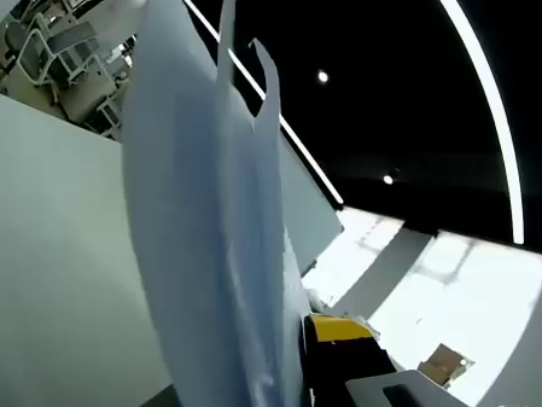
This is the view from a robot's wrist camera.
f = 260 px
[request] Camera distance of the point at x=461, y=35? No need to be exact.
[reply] 1.0 m.
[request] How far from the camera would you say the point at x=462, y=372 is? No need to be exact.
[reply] 1.0 m.
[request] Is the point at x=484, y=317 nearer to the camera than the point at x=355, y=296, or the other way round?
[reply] The point at x=484, y=317.
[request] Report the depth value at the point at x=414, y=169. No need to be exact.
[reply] 2.9 m.
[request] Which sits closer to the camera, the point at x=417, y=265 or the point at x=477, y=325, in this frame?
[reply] The point at x=477, y=325.
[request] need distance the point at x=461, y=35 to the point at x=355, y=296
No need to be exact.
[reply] 3.2 m.
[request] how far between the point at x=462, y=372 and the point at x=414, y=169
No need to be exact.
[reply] 2.5 m.
